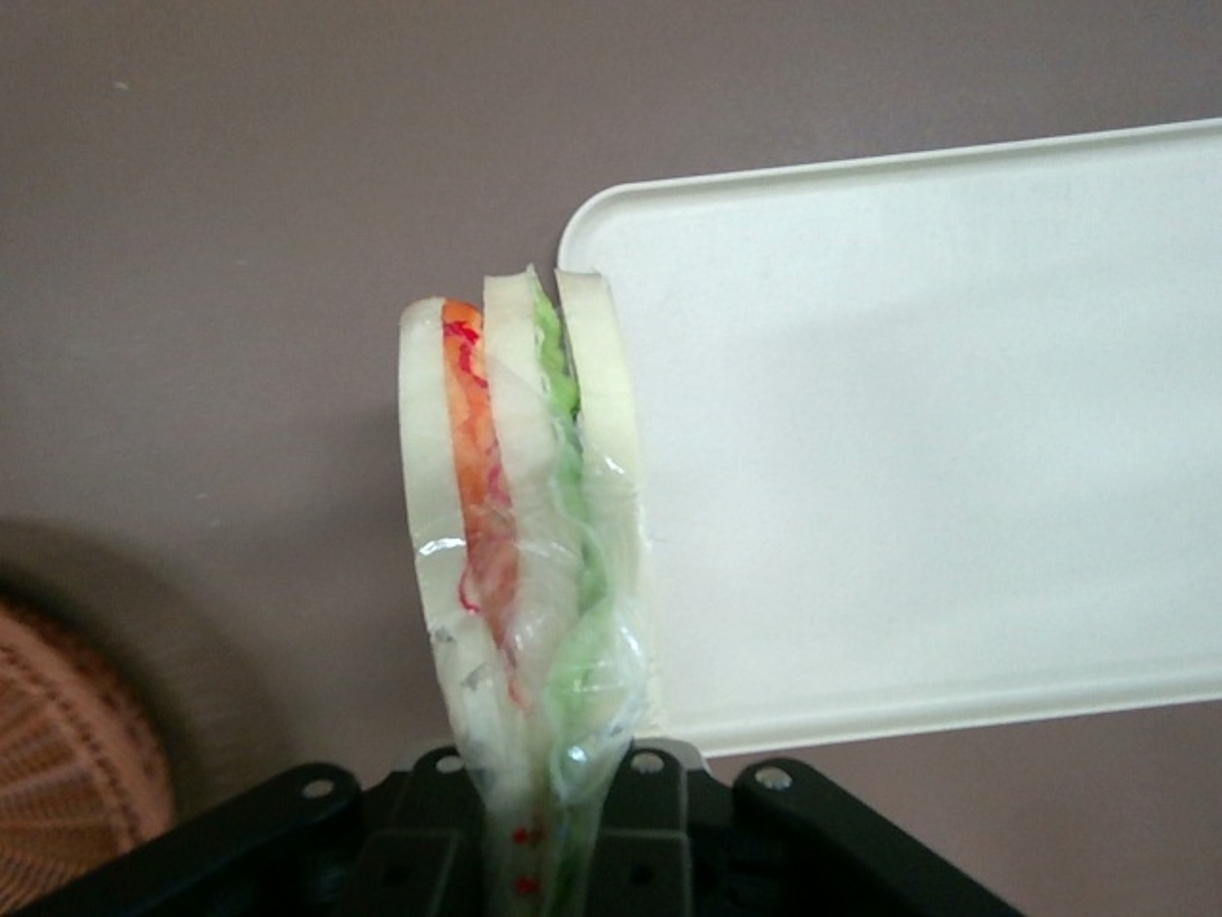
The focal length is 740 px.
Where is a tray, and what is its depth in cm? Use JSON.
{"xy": [927, 373], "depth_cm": 33.9}
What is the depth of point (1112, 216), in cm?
33.0
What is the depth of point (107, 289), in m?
0.334
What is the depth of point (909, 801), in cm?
36.9
